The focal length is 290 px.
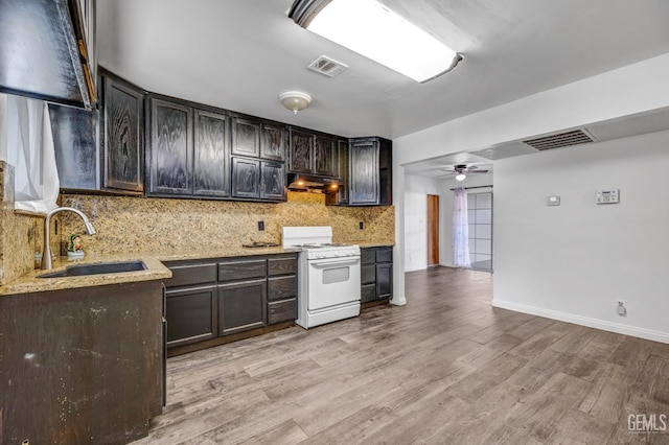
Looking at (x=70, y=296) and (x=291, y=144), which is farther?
(x=291, y=144)

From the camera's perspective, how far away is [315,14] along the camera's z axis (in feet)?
5.32

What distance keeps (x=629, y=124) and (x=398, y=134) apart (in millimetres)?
2338

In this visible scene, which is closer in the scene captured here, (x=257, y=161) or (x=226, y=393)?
(x=226, y=393)

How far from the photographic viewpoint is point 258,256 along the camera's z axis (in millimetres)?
3066

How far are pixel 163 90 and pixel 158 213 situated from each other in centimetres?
121

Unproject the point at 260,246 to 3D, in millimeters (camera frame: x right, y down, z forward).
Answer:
(-904, 289, 3553)

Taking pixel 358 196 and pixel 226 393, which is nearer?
pixel 226 393

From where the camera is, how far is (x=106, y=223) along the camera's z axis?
2.74m

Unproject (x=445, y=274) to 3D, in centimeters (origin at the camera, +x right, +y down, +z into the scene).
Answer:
(260, 121, 677)

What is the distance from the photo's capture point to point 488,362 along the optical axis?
2.50 m

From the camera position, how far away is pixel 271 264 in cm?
318

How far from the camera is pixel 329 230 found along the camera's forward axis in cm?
416

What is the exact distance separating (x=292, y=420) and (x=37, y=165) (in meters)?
2.34

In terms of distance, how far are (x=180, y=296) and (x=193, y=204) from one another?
3.59ft

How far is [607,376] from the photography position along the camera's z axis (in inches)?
89.6

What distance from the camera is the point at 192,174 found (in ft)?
9.71

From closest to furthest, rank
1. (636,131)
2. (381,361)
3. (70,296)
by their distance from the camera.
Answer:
(70,296) → (381,361) → (636,131)

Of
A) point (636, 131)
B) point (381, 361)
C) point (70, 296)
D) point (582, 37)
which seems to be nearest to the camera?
point (70, 296)

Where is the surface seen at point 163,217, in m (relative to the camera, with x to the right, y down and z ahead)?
(-1.81, -0.05, 3.06)

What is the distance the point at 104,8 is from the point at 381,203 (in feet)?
11.2

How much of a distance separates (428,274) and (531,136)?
14.8 feet

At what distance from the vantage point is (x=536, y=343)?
9.60 feet
